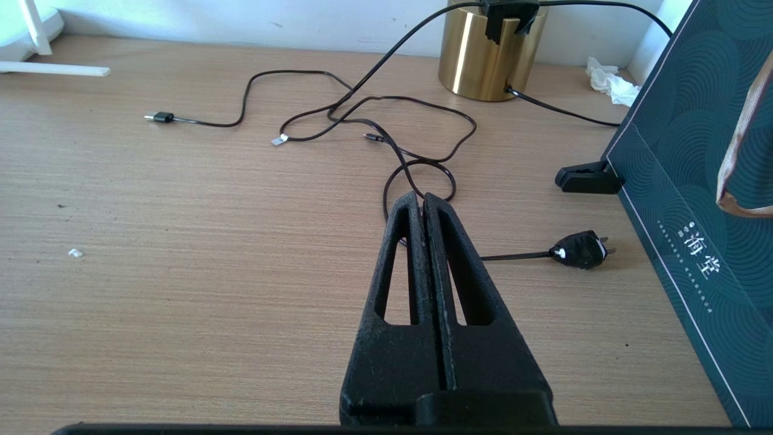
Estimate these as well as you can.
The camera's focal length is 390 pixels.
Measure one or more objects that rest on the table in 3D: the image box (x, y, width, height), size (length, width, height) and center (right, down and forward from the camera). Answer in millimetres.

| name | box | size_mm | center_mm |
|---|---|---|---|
| black power plug | [481, 230, 134, 39] | [101, 29, 21] | [135, 33, 328] |

